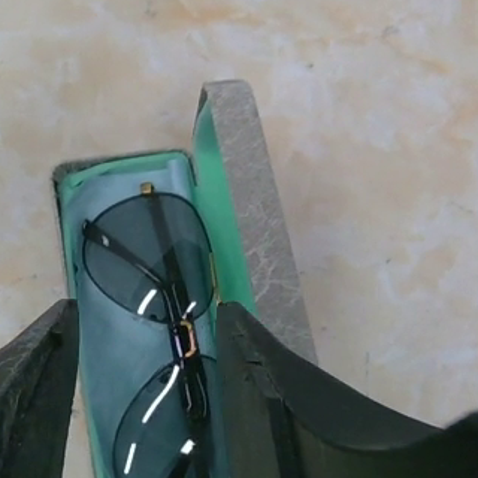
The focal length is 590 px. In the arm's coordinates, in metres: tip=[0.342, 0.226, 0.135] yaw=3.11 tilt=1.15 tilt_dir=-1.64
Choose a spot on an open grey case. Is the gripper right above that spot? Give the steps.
Open grey case: pixel (250, 190)
Where the gripper would land: (131, 349)
Offset right in the picture ≈ 0.036 m
Offset up in the picture ≈ 0.046 m
Picture right, in the arm's axes = (cos(yaw), sin(yaw)) = (cos(3.11), sin(3.11)) = (-1.000, 0.032)
Picture up, in the arm's axes = (-sin(yaw), cos(yaw)) = (-0.032, -1.000)
Move = offset right * picture right + offset up * picture up = 0.036 * (-1.000, 0.032) + 0.046 * (-0.032, -1.000) = (-0.037, -0.045) m
Goal = tip + move = (0.342, 0.226) + (-0.037, -0.045) = (0.305, 0.181) m
Length of the move = sqrt((-0.037)^2 + (-0.045)^2) = 0.058 m
Lined up (within 0.02 m)? 0.058 >= 0.02, so no
